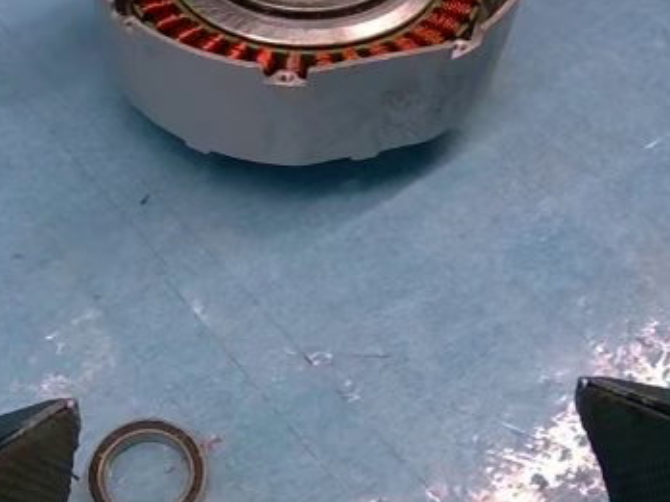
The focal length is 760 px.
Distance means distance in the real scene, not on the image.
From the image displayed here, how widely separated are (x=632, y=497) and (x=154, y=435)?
0.089 metres

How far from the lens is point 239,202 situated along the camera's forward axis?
183 mm

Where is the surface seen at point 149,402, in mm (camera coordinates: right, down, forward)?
(-38, 32, 152)

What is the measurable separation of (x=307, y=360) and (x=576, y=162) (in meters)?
0.091

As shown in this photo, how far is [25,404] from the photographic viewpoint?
148 mm

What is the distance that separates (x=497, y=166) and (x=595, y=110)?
0.037 meters

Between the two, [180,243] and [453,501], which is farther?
[180,243]

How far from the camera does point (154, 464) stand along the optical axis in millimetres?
145

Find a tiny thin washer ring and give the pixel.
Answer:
(151, 479)

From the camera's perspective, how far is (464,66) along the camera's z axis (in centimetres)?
17.0

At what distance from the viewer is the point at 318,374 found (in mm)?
161

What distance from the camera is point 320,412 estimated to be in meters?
0.156

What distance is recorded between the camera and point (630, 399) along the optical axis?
0.094 meters

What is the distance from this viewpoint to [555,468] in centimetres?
15.5

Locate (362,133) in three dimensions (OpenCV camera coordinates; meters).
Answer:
(0.006, -0.026, 0.171)

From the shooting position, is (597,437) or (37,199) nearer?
(597,437)

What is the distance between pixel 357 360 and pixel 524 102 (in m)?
0.092

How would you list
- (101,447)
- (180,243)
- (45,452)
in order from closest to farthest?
(45,452) < (101,447) < (180,243)
